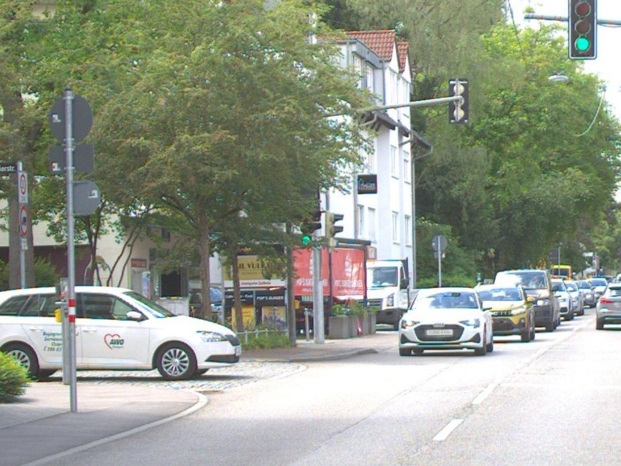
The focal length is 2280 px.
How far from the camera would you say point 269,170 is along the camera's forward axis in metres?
44.4

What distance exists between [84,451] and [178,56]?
26.2m

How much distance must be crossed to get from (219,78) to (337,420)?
19328mm

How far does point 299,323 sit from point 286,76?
27.7 feet

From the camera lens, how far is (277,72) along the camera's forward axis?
4602cm

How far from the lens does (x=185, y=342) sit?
3502cm

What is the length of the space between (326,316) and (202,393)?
1153 inches

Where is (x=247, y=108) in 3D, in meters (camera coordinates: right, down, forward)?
(-1.21, -2.39, 44.02)

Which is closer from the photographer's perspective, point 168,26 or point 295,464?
point 295,464

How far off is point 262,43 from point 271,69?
1295 millimetres

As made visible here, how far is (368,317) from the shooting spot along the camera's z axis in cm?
6207

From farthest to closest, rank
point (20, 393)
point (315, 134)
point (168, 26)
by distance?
point (168, 26)
point (315, 134)
point (20, 393)

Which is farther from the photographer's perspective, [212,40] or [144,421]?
[212,40]

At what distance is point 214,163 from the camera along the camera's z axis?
4389 centimetres

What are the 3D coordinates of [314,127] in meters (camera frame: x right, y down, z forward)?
(0.08, -2.07, 44.88)

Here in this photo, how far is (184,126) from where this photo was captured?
148ft

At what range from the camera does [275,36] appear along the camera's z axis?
44945 mm

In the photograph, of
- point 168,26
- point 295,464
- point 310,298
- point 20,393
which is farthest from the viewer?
point 310,298

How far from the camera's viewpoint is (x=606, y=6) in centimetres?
3581

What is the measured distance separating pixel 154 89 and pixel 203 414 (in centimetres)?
1674

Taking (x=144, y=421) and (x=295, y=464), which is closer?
(x=295, y=464)

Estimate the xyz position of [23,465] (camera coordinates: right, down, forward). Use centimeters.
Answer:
(-255, 206, 2036)

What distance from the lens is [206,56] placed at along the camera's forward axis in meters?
45.7
